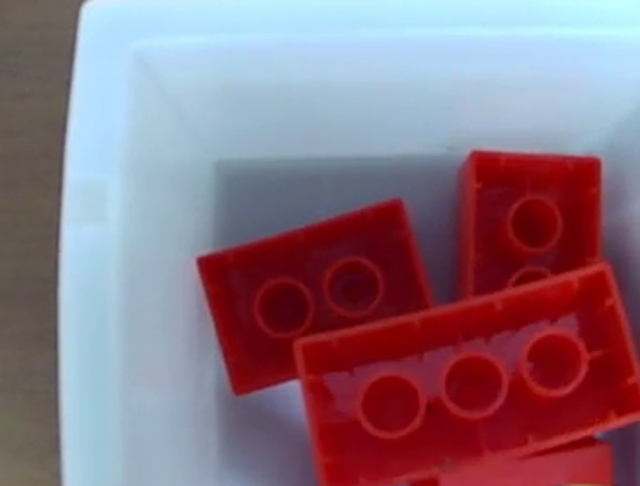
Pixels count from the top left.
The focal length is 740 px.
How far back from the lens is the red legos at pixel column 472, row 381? 13.1 centimetres.
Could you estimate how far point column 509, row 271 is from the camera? 15.7 centimetres.
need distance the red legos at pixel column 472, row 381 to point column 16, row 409 12.3 centimetres.
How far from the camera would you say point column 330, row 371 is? 13.6 centimetres.
